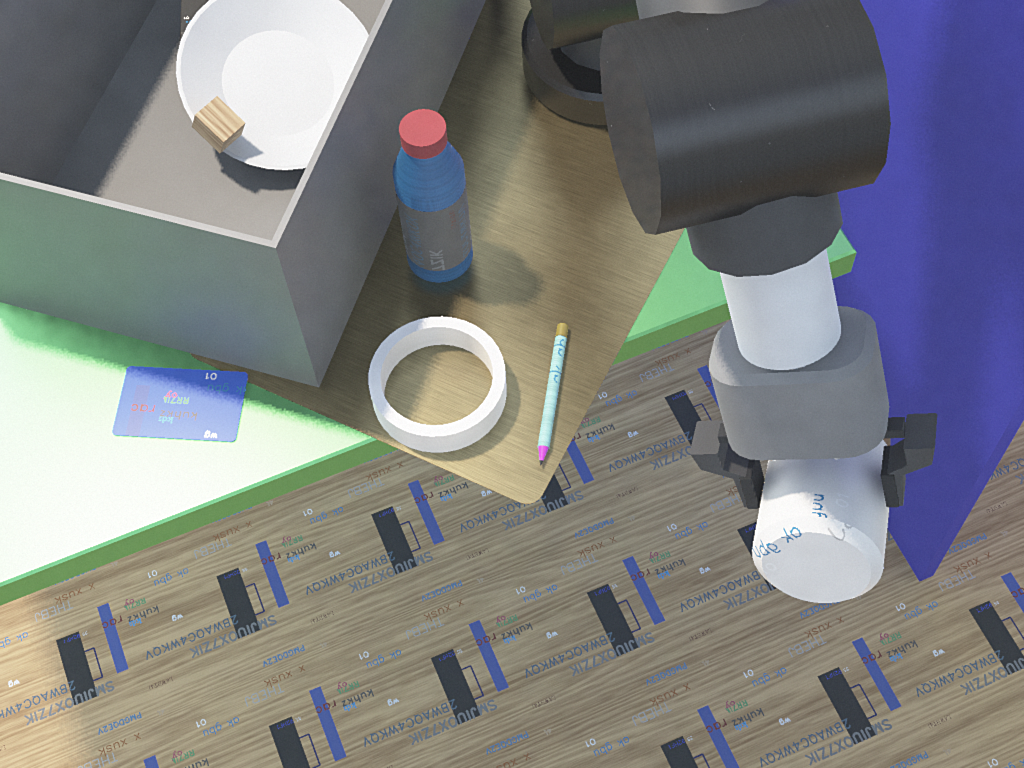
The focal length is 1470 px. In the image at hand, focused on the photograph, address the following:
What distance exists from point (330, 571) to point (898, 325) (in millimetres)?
779

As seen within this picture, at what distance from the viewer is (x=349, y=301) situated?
1.030 meters

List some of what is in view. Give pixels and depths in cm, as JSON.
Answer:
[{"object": "block", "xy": [218, 124], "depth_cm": 105.1}, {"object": "card", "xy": [180, 404], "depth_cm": 100.9}]

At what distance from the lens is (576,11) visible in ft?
3.339

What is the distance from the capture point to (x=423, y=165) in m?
0.946

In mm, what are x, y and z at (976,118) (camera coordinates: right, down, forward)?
(420, -240, 1329)

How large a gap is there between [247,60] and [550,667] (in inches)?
38.19

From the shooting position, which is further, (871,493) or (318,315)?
(318,315)

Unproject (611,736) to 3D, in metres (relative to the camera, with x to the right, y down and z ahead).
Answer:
(0.121, 0.428, 1.784)

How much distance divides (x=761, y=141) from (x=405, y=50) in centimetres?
43.7

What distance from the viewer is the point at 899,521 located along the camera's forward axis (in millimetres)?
1855

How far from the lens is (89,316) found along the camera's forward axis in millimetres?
1029

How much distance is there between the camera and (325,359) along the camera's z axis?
101.1 centimetres

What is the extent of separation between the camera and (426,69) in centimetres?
106.9

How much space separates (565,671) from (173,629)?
1.645 feet

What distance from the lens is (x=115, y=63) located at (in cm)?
114.9

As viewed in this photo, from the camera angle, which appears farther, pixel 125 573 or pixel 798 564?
pixel 125 573

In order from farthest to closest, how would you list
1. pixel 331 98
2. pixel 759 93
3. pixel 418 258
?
pixel 331 98 > pixel 418 258 > pixel 759 93
